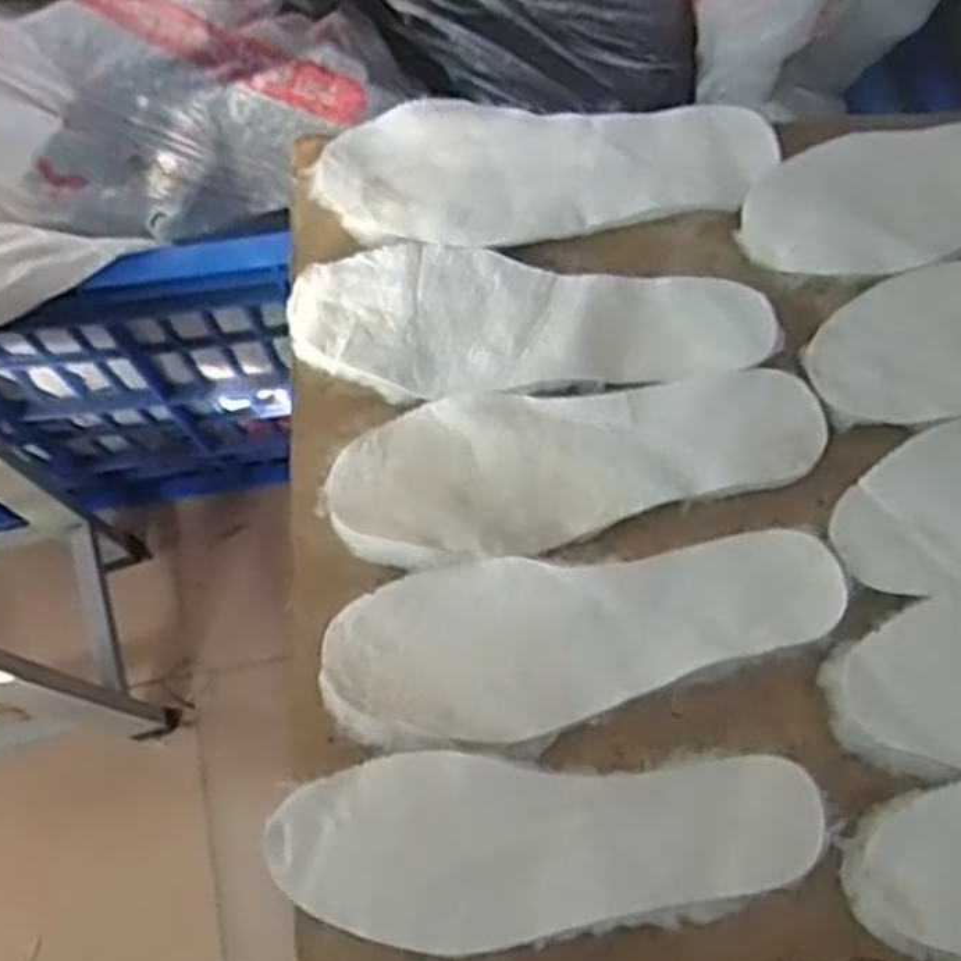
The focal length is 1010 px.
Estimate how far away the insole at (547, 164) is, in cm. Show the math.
Edges: (315, 164), (778, 164)
Physical size ~ 26.5 cm
Size in pixels = 778 - 315 = 463 px
Distance from the camera = focal length * physical size / size in pixels = 1010 * 26.5 / 463 = 57.8 cm
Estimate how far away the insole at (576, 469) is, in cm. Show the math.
Edges: (323, 494), (829, 437)
Physical size ~ 26.7 cm
Size in pixels = sqrt((829 - 323)**2 + (494 - 437)**2) = 509 px
Distance from the camera = focal length * physical size / size in pixels = 1010 * 26.7 / 509 = 53.0 cm
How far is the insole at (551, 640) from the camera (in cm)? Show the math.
Edges: (318, 670), (840, 617)
Physical size ~ 26.4 cm
Size in pixels = sqrt((840 - 318)**2 + (670 - 617)**2) = 525 px
Distance from the camera = focal length * physical size / size in pixels = 1010 * 26.4 / 525 = 50.8 cm
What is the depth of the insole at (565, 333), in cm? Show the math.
Edges: (288, 324), (778, 324)
Physical size ~ 26.8 cm
Size in pixels = 778 - 288 = 490 px
Distance from the camera = focal length * physical size / size in pixels = 1010 * 26.8 / 490 = 55.2 cm
